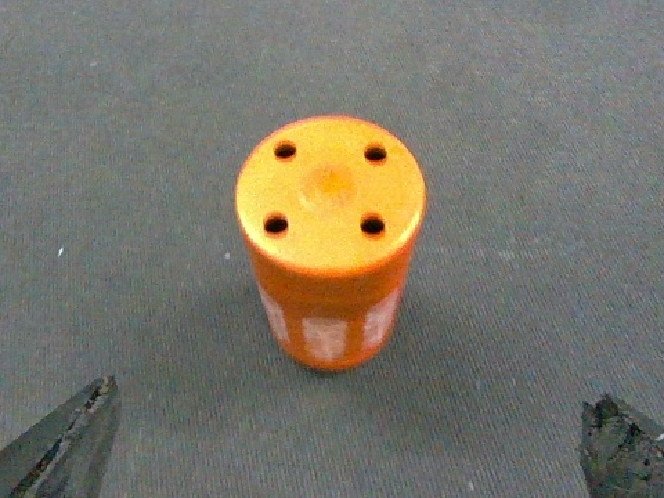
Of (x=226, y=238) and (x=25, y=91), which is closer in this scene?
(x=226, y=238)

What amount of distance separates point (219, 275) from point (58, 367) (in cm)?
6.3

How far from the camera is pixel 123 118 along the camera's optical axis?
239 mm

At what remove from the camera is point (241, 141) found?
232 mm

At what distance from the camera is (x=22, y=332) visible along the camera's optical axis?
0.19 meters

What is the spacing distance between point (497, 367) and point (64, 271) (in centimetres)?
15.9

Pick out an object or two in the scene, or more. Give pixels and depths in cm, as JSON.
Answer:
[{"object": "orange cap", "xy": [331, 237], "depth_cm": 12.0}]

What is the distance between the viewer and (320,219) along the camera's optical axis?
0.12 meters

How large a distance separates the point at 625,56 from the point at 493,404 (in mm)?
177

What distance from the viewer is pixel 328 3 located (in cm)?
27.5

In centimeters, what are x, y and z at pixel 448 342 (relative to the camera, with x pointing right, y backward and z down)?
(3.9, -19.0, 3.2)

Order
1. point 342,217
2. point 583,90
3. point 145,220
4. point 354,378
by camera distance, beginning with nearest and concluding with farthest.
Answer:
point 342,217, point 354,378, point 145,220, point 583,90

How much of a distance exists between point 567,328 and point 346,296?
102mm

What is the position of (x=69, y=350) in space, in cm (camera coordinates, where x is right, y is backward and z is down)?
(-9.2, -18.8, 3.6)

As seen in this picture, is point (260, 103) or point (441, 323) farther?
point (260, 103)

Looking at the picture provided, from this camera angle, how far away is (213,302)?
0.20m

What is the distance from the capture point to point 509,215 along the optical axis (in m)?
0.21

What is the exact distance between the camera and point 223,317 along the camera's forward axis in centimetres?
19.4
